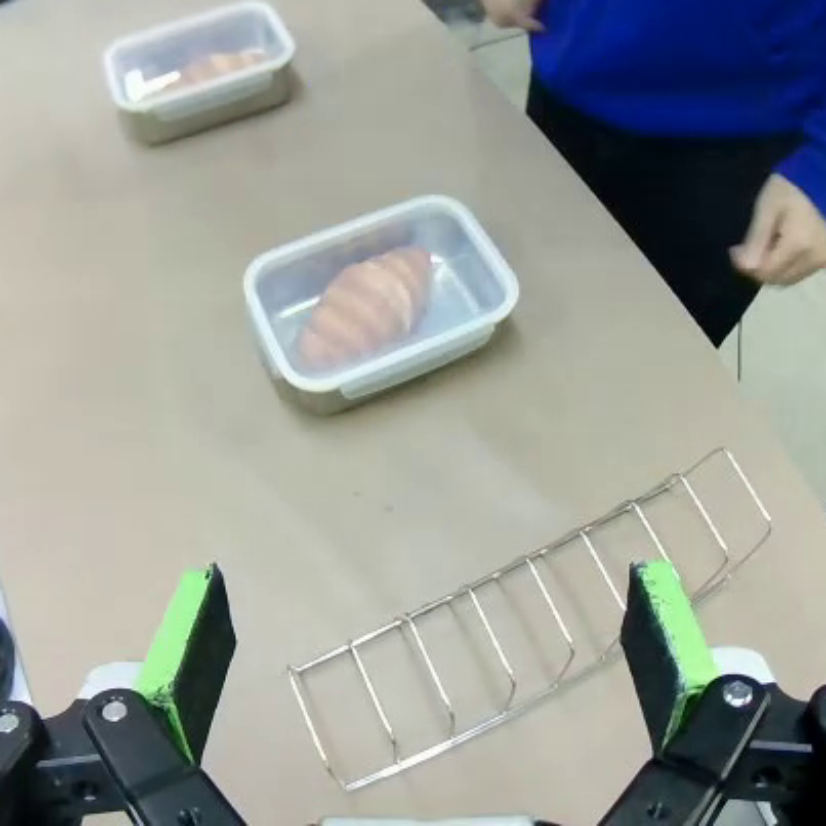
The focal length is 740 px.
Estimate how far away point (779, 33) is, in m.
0.511
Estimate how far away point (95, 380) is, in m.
0.582
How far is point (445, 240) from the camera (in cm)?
62.4
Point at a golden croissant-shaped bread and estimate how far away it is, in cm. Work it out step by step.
Position in the image: (369, 308)
Endpoints: (300, 334), (430, 282)
Apparent size = sqrt((430 - 300)**2 + (334 - 282)**2) = 140 px
Physical size ~ 11.3 cm
Distance = focal length * physical size / apparent size = 740 * 11.3 / 140 = 59.7 cm
